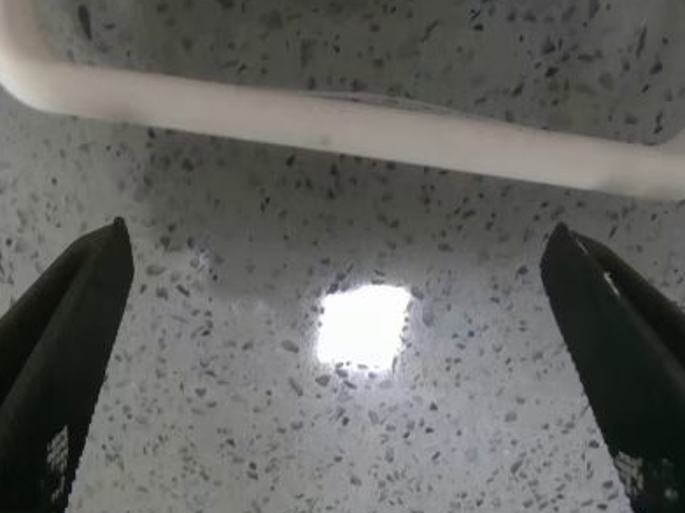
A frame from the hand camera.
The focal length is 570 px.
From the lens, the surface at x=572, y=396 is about 16.9 cm away.
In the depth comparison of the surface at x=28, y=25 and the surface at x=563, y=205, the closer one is the surface at x=28, y=25.
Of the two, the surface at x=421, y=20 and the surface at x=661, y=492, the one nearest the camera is the surface at x=661, y=492.
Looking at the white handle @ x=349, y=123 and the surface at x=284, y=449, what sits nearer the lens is the white handle @ x=349, y=123.
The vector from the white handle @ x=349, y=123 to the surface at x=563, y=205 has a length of 7.2 cm.
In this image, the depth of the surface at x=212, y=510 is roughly 17.8 cm.
